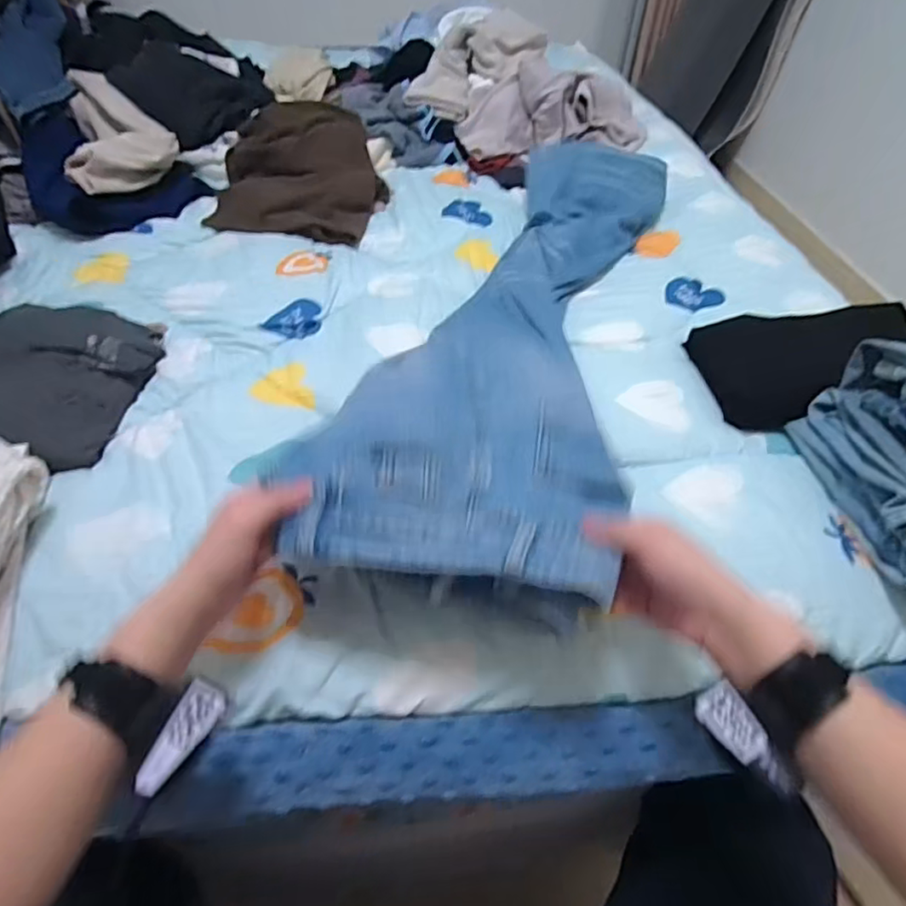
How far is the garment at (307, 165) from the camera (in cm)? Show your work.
Opposite edges: (217, 199), (388, 199)
Real span ≈ 29.1 cm
Span in the image = 388 - 217 = 171 px
Focal length ≈ 580 px
Distance = focal length × real span / span in the image = 580 × 29.1 / 171 = 98.7 cm
